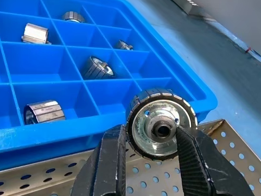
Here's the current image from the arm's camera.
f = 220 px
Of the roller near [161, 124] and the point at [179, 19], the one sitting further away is the point at [179, 19].
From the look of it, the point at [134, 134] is 10.7 centimeters from the camera.
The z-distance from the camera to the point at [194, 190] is 7.1 centimeters.
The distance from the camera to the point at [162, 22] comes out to 48.1 centimeters.
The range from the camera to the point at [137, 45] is 29.3 centimeters.
